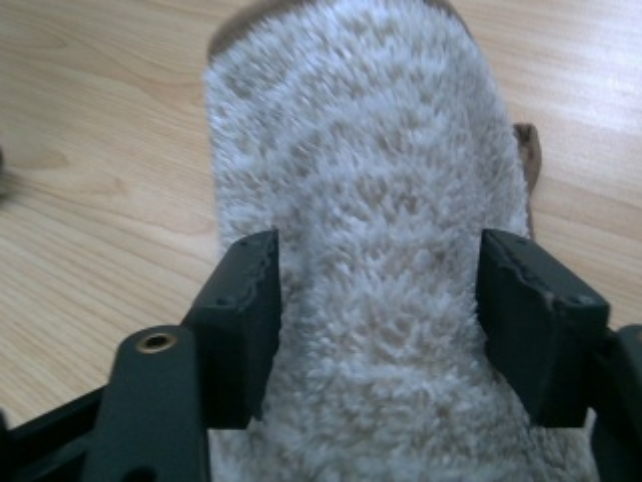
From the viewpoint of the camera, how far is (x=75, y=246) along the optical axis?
17.4cm

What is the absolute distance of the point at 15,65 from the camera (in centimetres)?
24.4

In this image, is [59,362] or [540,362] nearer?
[540,362]

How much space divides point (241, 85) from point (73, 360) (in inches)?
4.29

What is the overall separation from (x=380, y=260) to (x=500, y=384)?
0.113 ft

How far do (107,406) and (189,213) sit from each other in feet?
0.403

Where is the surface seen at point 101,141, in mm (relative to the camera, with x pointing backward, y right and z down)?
(-202, -99, -45)

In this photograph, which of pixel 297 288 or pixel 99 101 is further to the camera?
pixel 99 101

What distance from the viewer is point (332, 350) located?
0.282ft

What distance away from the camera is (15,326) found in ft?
0.524

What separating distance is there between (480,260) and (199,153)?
13.6 cm

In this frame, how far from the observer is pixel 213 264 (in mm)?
158

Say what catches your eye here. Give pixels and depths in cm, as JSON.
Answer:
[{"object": "cloth", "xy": [362, 129], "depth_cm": 9.2}]

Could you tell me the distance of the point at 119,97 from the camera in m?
0.216

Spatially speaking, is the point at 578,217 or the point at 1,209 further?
the point at 1,209

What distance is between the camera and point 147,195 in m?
0.181

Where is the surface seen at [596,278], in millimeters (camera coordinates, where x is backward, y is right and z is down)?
(-133, 88, 12)

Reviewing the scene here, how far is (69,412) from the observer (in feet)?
0.209
